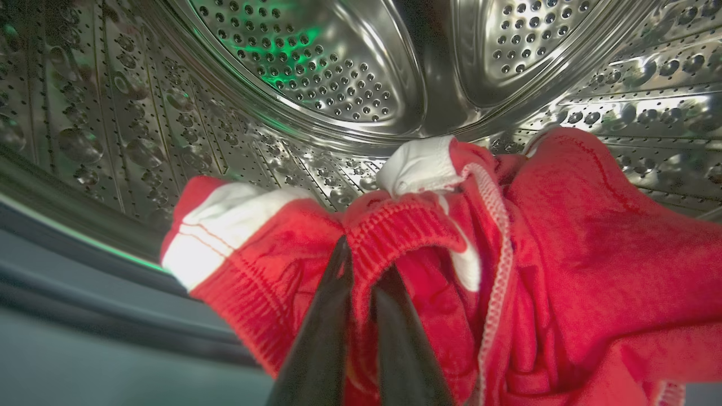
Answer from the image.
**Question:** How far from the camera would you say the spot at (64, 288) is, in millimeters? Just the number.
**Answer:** 107

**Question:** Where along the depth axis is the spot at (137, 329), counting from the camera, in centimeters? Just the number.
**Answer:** 11.3

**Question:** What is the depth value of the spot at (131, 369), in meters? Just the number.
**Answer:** 0.105

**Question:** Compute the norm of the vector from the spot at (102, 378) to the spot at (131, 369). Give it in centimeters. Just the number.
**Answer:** 1.0

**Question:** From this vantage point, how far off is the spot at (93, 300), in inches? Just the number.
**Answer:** 4.4

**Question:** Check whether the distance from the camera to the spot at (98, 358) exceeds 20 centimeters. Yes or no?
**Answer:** No.

